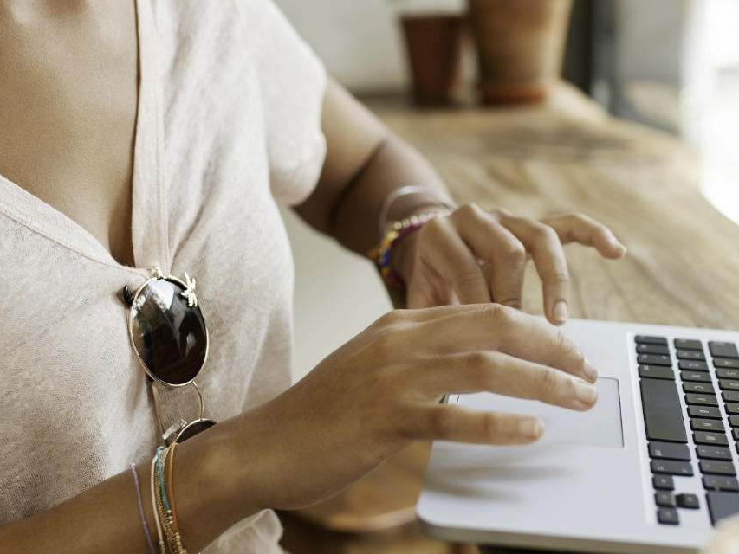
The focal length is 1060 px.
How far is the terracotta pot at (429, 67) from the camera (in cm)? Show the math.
Edges: (433, 14), (433, 108)
Physical size ≈ 17.8 cm
Apparent size = 108 − 14 = 94 px
Depth = focal length × physical size / apparent size = 1060 × 17.8 / 94 = 200.7 cm
